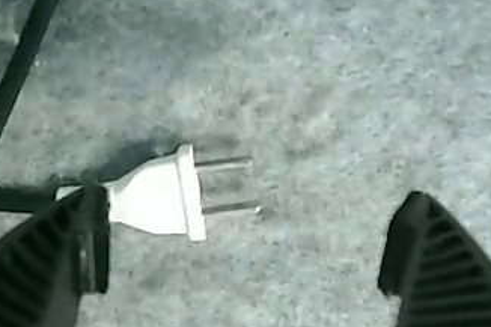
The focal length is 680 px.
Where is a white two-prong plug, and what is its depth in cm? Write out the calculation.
Pixel: (157, 199)
Edges: (165, 157), (202, 239)
Span in pixels = √((202 - 165)² + (239 - 157)²) = 90 px
Physical span ≈ 2.4 cm
Distance from the camera = focal length · physical span / span in pixels = 680 · 2.4 / 90 = 18.1 cm
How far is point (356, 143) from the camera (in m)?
0.18
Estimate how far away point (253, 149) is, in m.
0.18
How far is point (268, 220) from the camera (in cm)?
18.1
